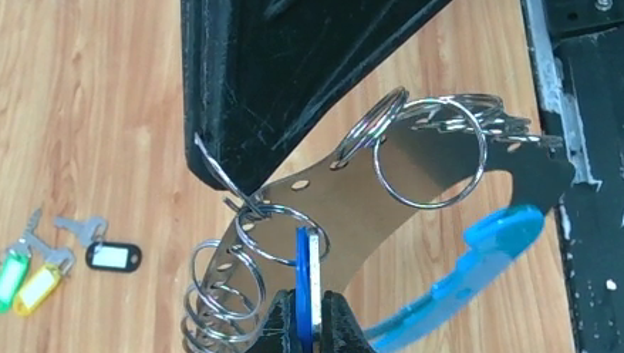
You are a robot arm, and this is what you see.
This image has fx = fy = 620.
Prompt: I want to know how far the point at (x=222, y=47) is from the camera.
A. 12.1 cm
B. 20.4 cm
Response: A.

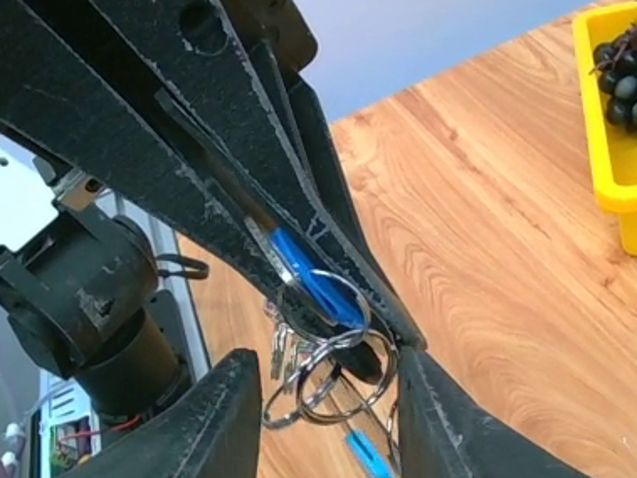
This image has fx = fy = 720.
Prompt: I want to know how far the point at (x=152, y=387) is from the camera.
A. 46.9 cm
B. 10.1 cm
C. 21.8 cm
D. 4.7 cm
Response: A.

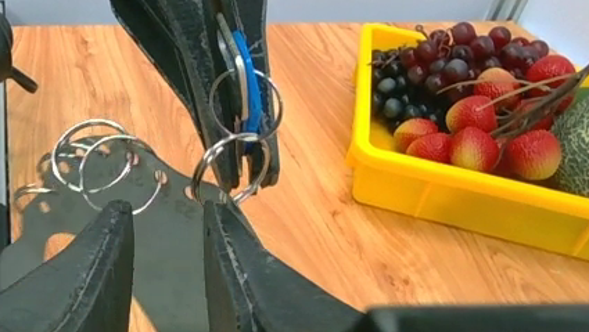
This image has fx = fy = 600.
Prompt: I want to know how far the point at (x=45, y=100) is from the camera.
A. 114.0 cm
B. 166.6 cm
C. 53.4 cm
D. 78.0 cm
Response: C.

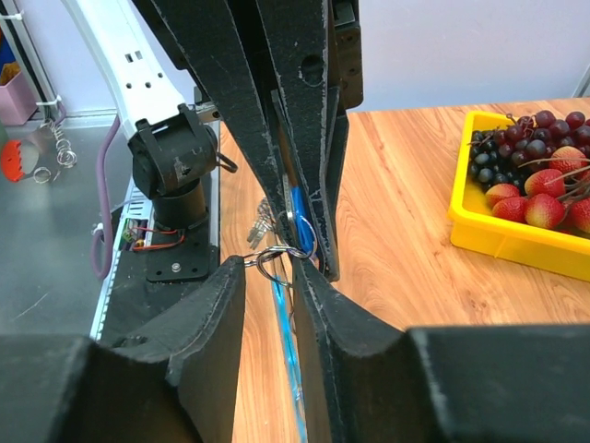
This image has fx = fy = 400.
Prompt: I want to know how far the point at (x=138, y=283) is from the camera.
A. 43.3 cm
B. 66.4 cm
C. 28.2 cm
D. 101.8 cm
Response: A.

